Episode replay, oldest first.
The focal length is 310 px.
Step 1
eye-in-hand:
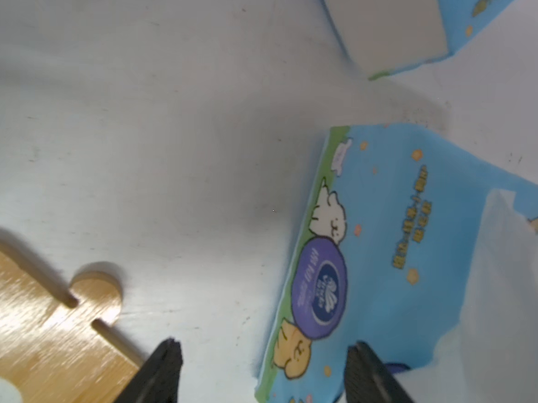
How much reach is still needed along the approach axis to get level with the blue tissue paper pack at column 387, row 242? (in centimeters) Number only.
2.9
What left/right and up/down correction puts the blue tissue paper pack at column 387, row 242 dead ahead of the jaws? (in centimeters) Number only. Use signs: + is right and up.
[4.6, 1.9]
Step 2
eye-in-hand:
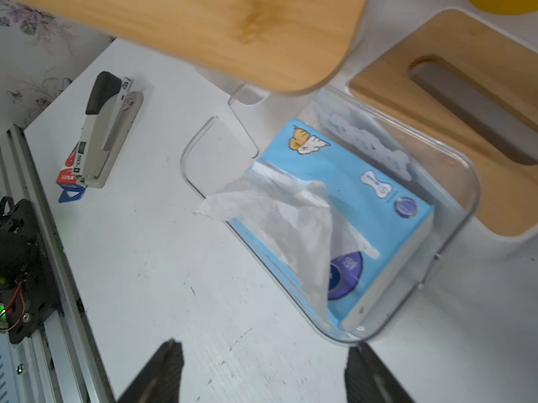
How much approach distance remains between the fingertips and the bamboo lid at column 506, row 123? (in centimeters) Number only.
15.8
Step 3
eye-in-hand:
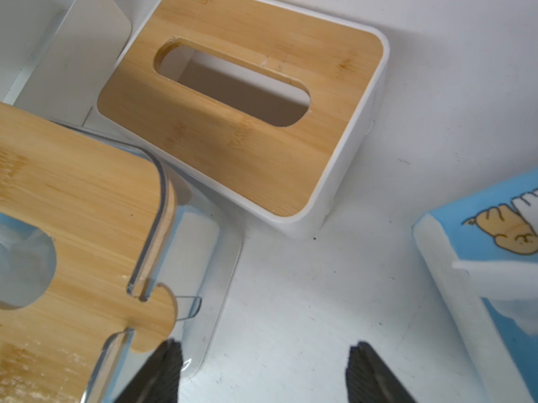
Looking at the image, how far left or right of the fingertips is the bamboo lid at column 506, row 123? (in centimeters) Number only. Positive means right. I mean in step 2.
17.9
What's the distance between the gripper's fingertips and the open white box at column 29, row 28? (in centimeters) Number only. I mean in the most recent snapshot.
41.6
